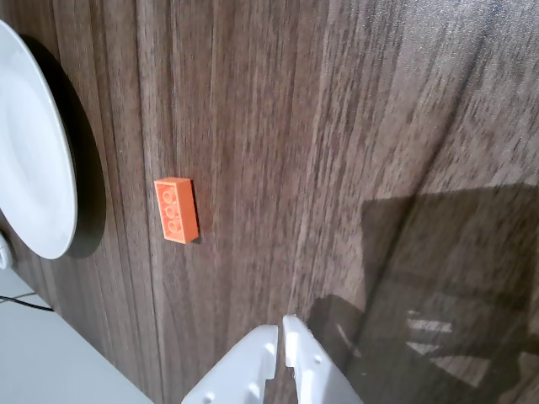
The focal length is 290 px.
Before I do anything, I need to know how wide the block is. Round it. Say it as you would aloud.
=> Two centimetres
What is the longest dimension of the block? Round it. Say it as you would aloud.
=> Four centimetres
